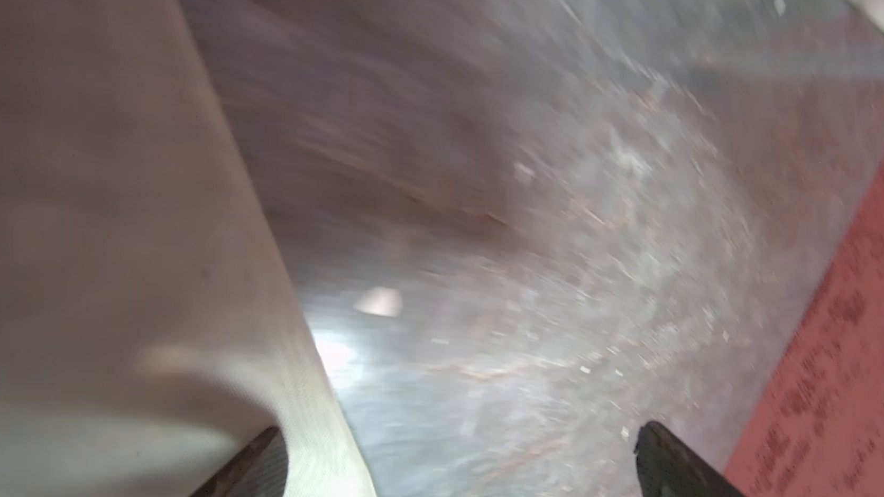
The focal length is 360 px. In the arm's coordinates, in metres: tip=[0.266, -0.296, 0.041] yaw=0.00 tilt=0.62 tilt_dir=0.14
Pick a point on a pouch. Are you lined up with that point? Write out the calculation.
Pouch: at (97, 256)
Spot straight below the gripper: (413, 377)
Gap right in the picture: about -0.061 m
Gap up in the picture: about 0.056 m
Picture right, in the arm's axes = (cos(yaw), sin(yaw)) = (cos(0.00), sin(0.00)) = (1.000, 0.000)
Picture up, in the arm's axes = (-sin(yaw), cos(yaw)) = (0.000, 1.000)
Move = gap right * picture right + gap up * picture up = -0.061 * (1.000, 0.000) + 0.056 * (0.000, 1.000) = (-0.061, 0.056) m
New position = tip + move = (0.266, -0.296) + (-0.061, 0.056) = (0.205, -0.240) m
Length of the move = sqrt((-0.061)^2 + 0.056^2) = 0.083 m
Lined up (within 0.02 m)? 0.083 >= 0.02, so no
